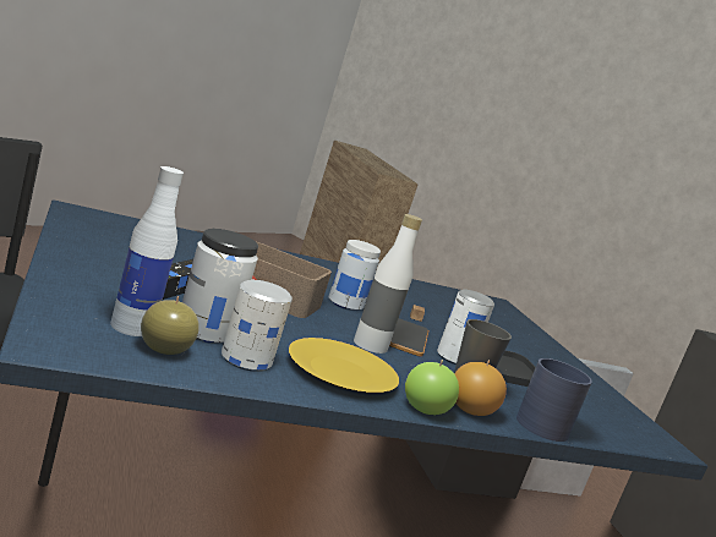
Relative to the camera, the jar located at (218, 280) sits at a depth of 1.1 m.
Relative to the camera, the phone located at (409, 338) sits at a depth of 1.4 m.
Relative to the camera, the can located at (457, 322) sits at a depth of 1.3 m.
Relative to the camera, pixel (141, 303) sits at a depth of 1.0 m.
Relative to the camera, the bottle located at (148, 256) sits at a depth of 1.0 m.
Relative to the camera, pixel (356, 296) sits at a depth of 1.4 m.
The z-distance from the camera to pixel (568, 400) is 1.1 m.
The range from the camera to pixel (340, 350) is 1.2 m.
